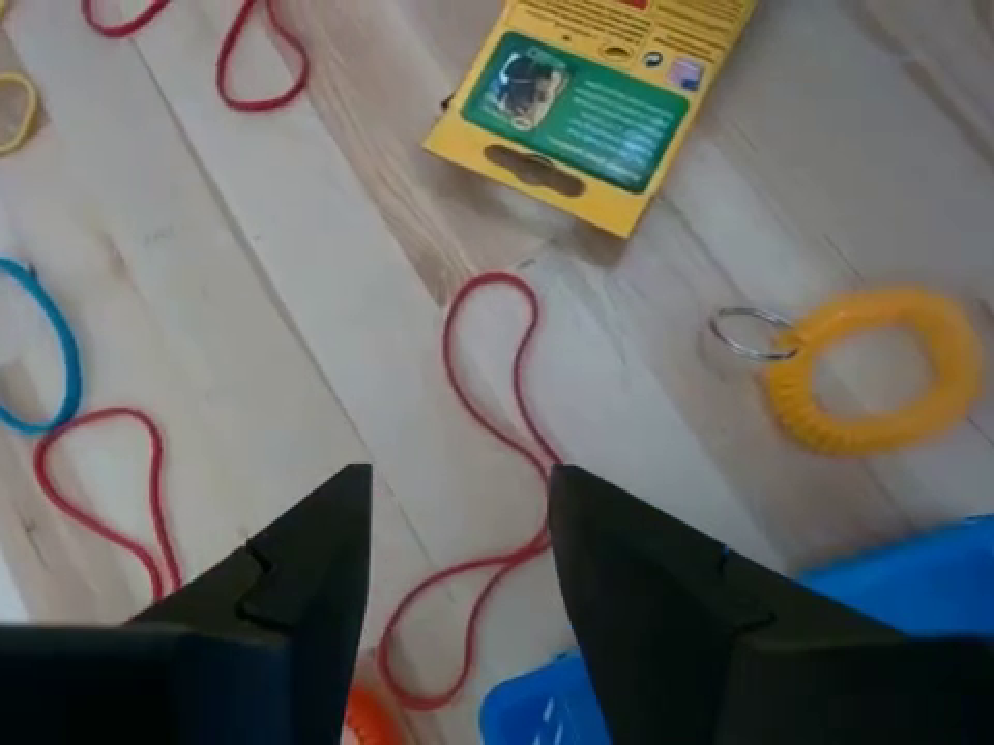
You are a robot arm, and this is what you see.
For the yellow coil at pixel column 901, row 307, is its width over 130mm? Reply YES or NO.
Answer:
NO
